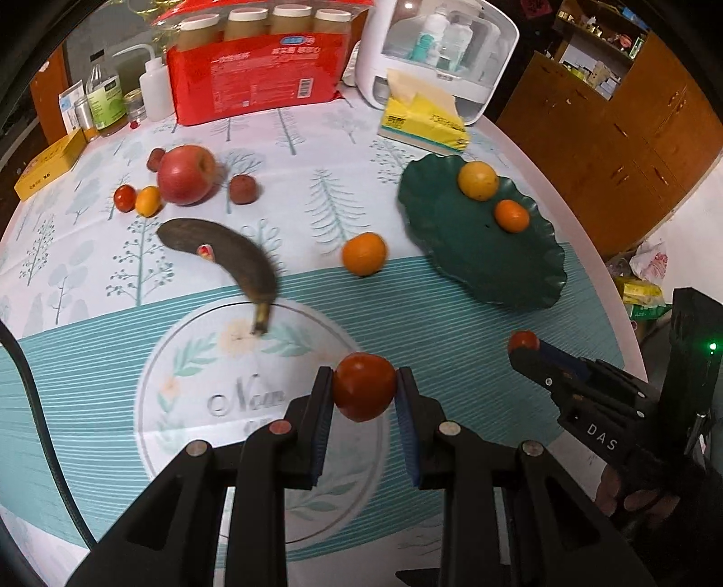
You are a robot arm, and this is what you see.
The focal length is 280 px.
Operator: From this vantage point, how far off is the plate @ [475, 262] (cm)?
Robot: 28.0
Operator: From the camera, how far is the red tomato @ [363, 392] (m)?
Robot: 0.107
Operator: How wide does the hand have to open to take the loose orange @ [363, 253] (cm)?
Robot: 4.0
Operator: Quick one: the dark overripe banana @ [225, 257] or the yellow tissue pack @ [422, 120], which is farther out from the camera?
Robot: yellow tissue pack
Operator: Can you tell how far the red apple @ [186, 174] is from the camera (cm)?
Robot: 21.1
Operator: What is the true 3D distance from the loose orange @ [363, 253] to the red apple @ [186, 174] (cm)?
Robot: 19.4
